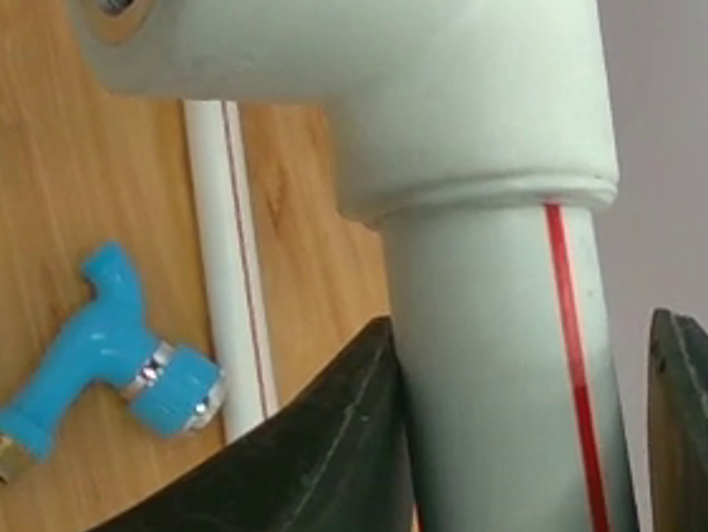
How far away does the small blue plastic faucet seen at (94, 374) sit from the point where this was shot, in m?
I'd estimate 0.484 meters.
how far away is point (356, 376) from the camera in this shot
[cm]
I'd estimate 12.1 centimeters.
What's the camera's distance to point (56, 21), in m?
It's about 0.521 meters away.
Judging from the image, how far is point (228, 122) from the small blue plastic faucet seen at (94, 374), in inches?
Estimated: 5.6 inches.
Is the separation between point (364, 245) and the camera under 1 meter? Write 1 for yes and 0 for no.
1
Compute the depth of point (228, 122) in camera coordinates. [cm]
I'd estimate 55.1 centimeters.
